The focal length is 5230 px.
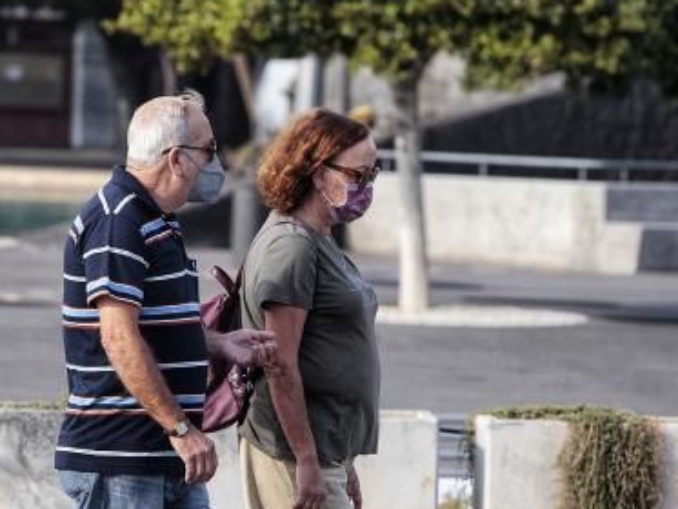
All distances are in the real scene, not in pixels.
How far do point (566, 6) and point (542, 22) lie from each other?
1.68 ft

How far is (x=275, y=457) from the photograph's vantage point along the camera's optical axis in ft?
45.8

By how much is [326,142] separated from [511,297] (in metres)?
37.1

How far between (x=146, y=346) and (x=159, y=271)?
251 millimetres

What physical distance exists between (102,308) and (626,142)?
5936 centimetres

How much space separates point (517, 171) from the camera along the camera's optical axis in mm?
71707

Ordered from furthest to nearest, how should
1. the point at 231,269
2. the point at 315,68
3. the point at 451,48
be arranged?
the point at 315,68 > the point at 231,269 > the point at 451,48

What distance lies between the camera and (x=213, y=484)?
19.7 metres

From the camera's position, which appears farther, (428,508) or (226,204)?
(226,204)

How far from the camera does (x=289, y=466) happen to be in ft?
45.8

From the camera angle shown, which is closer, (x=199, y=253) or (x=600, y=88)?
(x=600, y=88)

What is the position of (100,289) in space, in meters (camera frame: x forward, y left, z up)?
(13.03, 0.59, -0.09)

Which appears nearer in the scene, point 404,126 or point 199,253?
point 404,126

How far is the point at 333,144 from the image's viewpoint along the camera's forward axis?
13.9 m

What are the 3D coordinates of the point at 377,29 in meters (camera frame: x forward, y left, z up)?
(43.07, -0.31, 1.85)

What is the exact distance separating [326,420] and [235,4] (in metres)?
29.2

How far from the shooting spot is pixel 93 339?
1325 centimetres

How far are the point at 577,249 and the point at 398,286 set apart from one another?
676cm

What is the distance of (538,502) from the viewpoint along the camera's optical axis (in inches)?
776

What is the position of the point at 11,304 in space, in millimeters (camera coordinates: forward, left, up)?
(46418, 2905, -444)

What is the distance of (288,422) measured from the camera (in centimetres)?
1370

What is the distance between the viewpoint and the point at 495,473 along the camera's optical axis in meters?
19.7

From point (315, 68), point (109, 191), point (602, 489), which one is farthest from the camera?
point (315, 68)
